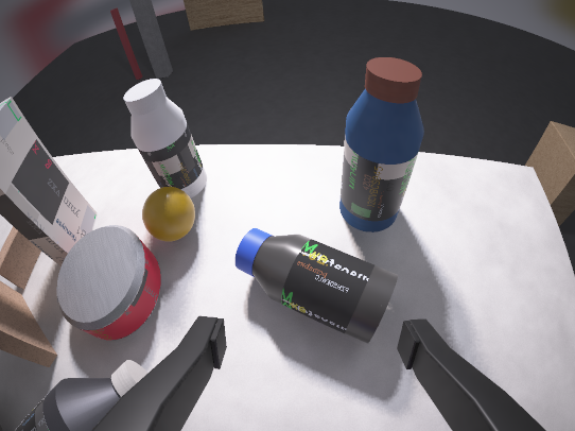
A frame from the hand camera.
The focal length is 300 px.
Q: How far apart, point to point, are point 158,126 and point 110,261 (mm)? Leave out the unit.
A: 102
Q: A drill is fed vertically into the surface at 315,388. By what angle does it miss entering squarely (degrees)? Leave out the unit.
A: 0
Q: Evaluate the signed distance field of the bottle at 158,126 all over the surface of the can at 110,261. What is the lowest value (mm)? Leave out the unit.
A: 51
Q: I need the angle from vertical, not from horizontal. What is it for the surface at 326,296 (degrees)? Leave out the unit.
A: 53
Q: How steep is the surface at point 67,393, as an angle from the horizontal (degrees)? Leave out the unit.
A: 44
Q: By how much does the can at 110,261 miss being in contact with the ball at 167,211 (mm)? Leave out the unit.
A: 9
